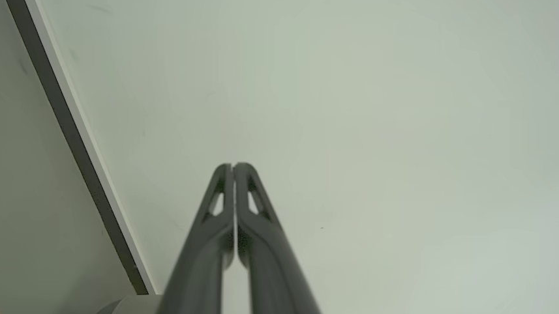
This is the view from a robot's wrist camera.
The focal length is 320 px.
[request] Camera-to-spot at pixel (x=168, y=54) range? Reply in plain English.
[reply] 62.3 centimetres.
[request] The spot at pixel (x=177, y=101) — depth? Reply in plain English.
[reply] Approximately 67.4 centimetres.
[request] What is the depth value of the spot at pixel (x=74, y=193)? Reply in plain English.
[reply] Depth: 71.6 centimetres.
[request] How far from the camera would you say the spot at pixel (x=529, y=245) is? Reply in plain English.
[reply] I'd say 92.7 centimetres.
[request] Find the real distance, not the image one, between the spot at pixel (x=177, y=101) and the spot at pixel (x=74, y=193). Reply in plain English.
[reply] ~35.4 centimetres
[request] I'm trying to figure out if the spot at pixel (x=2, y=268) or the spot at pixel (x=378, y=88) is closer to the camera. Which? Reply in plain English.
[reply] The spot at pixel (x=2, y=268) is in front.
